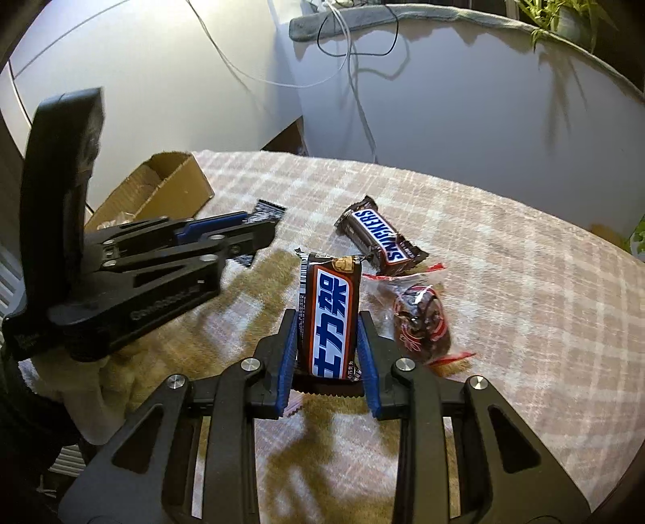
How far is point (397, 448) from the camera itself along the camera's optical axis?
108 mm

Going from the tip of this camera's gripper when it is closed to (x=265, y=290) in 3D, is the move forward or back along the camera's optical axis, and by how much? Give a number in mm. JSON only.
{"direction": "forward", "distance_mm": 64}

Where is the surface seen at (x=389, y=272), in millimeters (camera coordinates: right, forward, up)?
(45, 168, -12)

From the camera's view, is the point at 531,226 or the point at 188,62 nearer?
the point at 531,226

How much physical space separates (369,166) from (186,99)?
16.10 inches

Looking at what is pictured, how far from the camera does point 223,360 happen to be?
6.43 inches

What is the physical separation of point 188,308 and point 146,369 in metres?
0.154

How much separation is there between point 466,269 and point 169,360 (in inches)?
9.94

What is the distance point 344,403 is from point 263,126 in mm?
652

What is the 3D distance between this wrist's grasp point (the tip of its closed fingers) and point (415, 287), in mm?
53

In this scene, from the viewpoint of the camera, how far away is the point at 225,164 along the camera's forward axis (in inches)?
13.17

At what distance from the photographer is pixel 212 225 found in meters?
0.159

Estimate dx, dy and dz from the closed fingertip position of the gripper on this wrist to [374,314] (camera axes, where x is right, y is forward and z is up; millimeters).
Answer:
(33, 34, -4)

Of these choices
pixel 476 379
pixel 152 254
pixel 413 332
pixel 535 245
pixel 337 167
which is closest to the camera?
pixel 476 379

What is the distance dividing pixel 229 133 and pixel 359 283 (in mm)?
549

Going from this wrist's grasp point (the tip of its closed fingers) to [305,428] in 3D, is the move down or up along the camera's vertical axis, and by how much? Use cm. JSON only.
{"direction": "down", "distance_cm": 7.1}

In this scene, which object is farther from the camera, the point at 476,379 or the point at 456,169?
the point at 456,169

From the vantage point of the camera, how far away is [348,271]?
0.111 m

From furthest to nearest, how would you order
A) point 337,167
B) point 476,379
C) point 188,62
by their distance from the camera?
1. point 188,62
2. point 337,167
3. point 476,379

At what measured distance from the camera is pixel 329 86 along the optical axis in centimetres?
57.0

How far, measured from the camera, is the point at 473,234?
0.181m

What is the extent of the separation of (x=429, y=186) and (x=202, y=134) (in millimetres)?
471

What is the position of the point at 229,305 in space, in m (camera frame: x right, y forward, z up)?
(-0.078, 0.192, -0.042)

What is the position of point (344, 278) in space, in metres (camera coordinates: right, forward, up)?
(0.009, 0.110, -0.011)

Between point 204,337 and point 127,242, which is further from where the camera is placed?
point 204,337

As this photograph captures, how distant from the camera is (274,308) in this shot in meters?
0.182

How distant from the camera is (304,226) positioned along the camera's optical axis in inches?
8.84
